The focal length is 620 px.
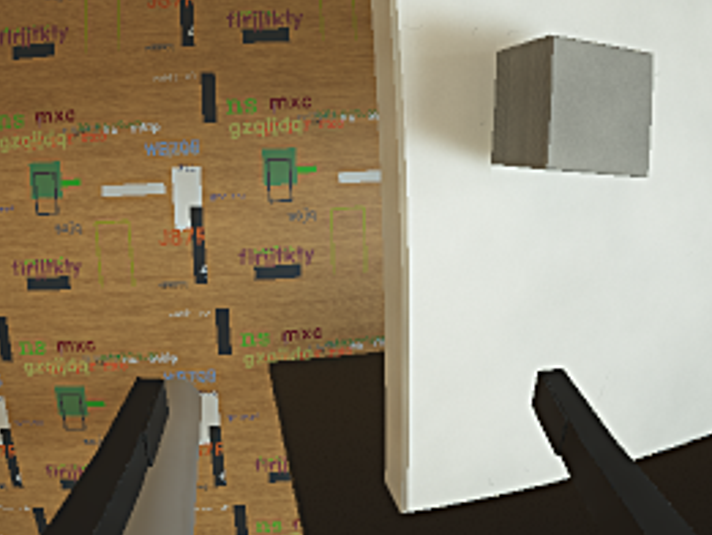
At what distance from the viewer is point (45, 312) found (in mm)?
933

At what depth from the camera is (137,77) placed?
0.890 m

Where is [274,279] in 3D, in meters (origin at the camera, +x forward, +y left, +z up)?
(1.000, 0.132, -0.020)

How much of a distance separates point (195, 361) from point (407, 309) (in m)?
0.848

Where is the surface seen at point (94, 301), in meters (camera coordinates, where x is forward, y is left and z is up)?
(0.946, 0.422, -0.064)

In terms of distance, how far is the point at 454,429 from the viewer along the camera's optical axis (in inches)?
8.94

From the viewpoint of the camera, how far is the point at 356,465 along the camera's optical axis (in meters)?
0.689

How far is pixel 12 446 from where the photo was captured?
0.966 meters

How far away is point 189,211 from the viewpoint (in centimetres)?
94.9

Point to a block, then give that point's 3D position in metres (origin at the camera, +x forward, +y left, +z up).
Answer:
[574, 107], at (0.170, -0.065, 0.045)

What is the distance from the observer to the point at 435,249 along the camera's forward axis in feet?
0.692

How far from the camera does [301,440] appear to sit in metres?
0.750
